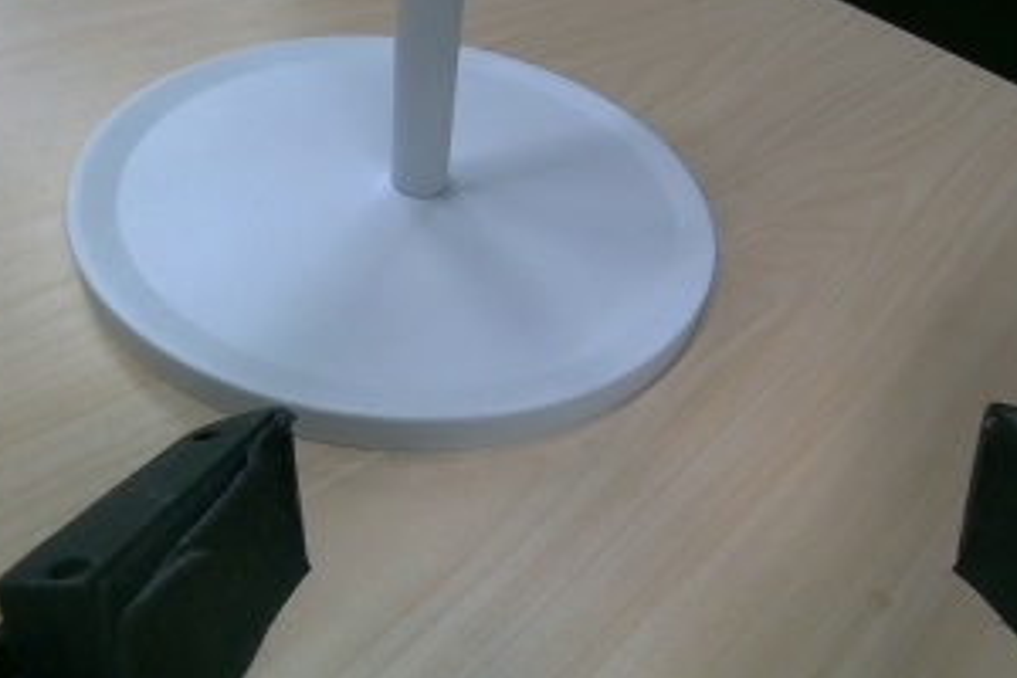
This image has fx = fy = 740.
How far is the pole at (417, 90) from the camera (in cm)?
21.7
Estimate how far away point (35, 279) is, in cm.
20.9
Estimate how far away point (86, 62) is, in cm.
28.4
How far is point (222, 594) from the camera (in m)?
0.073
